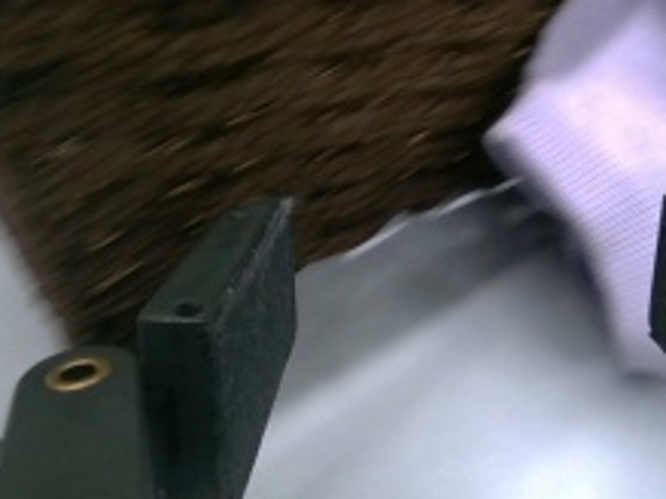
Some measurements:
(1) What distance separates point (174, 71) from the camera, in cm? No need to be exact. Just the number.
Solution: 11
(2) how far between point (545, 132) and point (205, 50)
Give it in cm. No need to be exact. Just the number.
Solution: 8
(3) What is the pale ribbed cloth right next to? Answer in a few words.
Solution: A brown woven basket
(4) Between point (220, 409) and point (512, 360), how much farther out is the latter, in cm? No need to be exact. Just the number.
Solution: 9
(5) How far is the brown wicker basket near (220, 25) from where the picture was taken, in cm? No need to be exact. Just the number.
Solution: 11
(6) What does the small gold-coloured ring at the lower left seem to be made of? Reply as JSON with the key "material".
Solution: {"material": "metal"}
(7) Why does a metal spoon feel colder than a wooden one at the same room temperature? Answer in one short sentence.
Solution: Metal conducts heat away from your hand faster than wood does.
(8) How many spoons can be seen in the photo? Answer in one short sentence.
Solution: There are no spoons in the photo.
